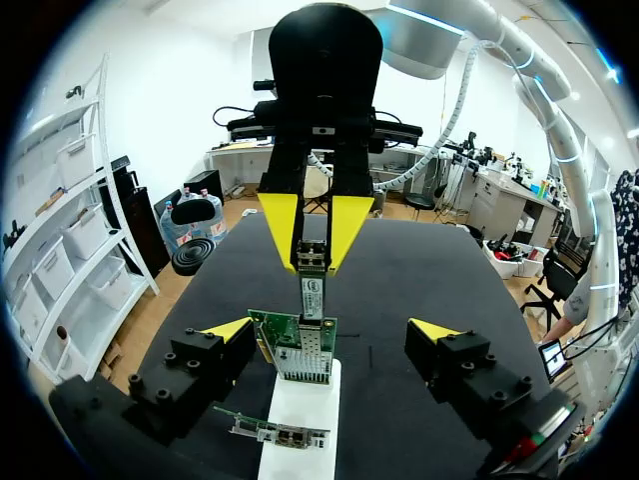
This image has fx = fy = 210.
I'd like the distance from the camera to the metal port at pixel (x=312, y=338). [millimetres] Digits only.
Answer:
146
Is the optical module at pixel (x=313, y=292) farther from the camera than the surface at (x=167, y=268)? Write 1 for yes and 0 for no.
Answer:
0
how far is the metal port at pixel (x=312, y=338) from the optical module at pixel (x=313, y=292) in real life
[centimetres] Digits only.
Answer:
4.4
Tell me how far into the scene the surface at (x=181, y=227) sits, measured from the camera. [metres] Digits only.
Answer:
1.500
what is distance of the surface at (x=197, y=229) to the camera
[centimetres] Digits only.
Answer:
167.0
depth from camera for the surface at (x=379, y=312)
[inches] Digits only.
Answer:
12.6
